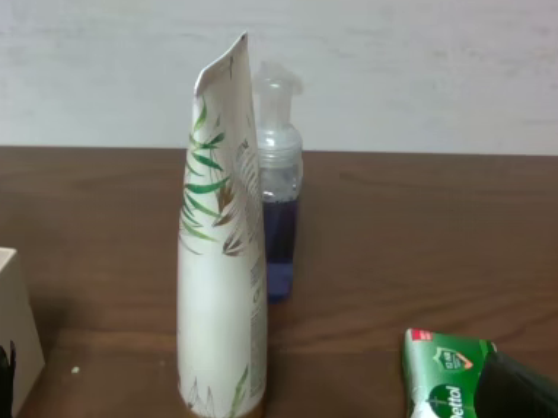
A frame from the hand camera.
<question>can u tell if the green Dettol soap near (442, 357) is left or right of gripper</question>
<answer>right</answer>
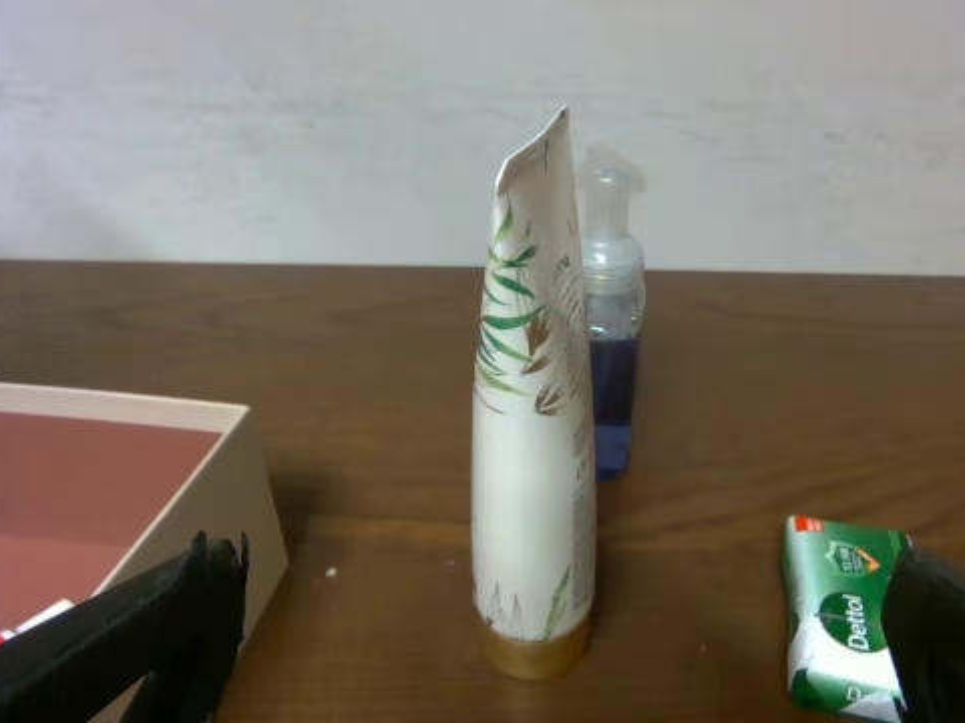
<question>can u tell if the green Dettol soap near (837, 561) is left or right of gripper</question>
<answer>right</answer>
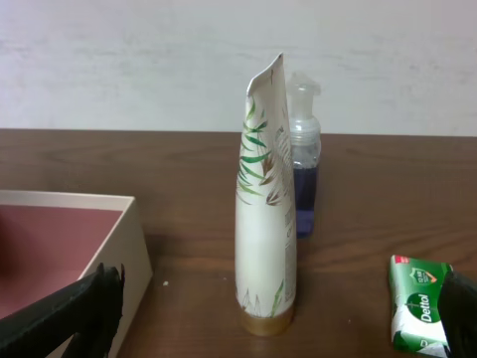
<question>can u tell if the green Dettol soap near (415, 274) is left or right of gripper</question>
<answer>right</answer>
